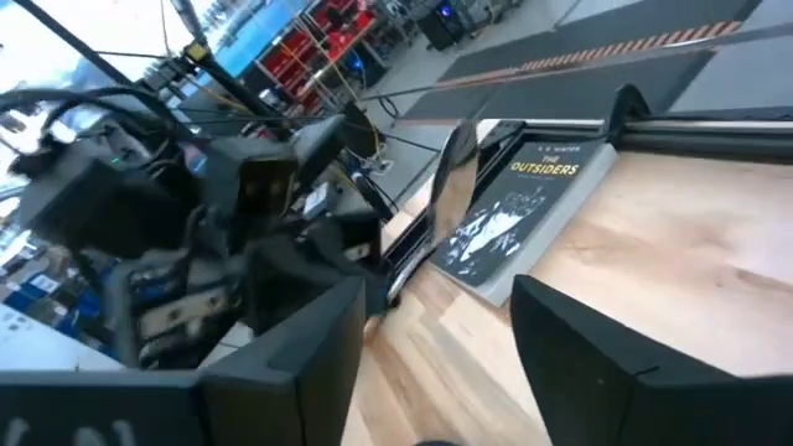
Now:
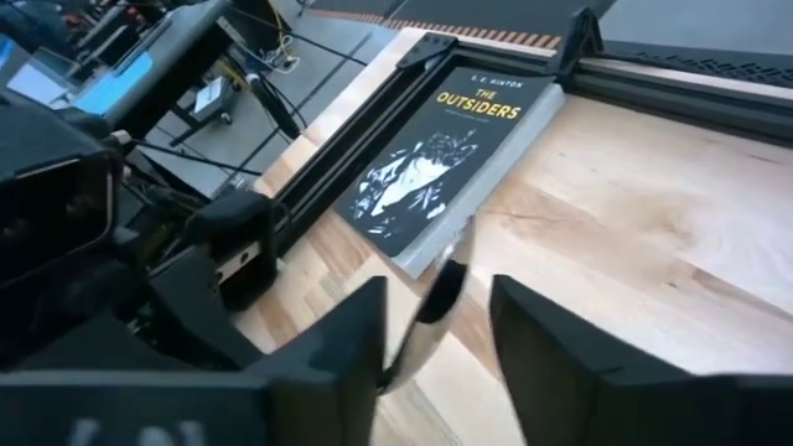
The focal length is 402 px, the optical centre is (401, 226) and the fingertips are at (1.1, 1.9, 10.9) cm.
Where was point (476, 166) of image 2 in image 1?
[544, 212]
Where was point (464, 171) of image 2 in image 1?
[534, 217]
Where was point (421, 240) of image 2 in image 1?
[500, 273]
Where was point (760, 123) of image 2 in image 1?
[787, 149]
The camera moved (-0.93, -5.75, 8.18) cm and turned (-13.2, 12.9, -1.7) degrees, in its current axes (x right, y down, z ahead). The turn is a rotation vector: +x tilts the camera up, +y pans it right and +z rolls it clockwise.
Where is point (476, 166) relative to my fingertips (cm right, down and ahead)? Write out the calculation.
Match in image 1: (544, 212)
Lens distortion: small
Corrected for the turn = (544, 212) rotated by (13.2, -12.9, 1.7) degrees = (452, 123)
Disparity in y = 123 − 166 = -43 px
Pixels from centre = 123 − 226 = -103 px
Depth = (focal length × move down − pixels from centre × move ahead) / disparity = (402 × (-5.75) − (-103) × 8.18) / (-43) = (-2311.5 − (-842.54)) / (-43) = -1468.96 / (-43) = 34.2 cm
Right of the camera = (x − centre x) × depth / focal length = (476 − 401) × 34.2 / 402 = 6.4 cm
Down from the camera = (y − centre y) × depth / focal length = (166 − 226) × 34.2 / 402 = -5.1 cm
Offset = (right, down, depth) − fingertips = (6.4, -5.1, 34.2) − (1.1, 1.9, 10.9) = (5.3, -7.0, 23.3) cm
Is that point where the fingertips would close? no
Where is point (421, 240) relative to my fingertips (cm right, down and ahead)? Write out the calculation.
Match in image 1: (500, 273)
Lens distortion: small
Corrected for the turn = (500, 273) rotated by (13.2, -12.9, 1.7) degrees = (407, 181)
Disparity in y = 181 − 240 = -59 px
Pixels from centre = 181 − 226 = -45 px
Depth = (focal length × move down − pixels from centre × move ahead) / disparity = (402 × (-5.75) − (-45) × 8.18) / (-59) = (-2311.5 − (-368.1)) / (-59) = -1943.4 / (-59) = 32.9 cm
Right of the camera = (x − centre x) × depth / focal length = (421 − 401) × 32.9 / 402 = 1.6 cm
Down from the camera = (y − centre y) × depth / focal length = (240 − 226) × 32.9 / 402 = 1.1 cm
Offset = (right, down, depth) − fingertips = (1.6, 1.1, 32.9) − (1.1, 1.9, 10.9) = (0.5, -0.8, 22.0) cm
Is that point where the fingertips would close? no
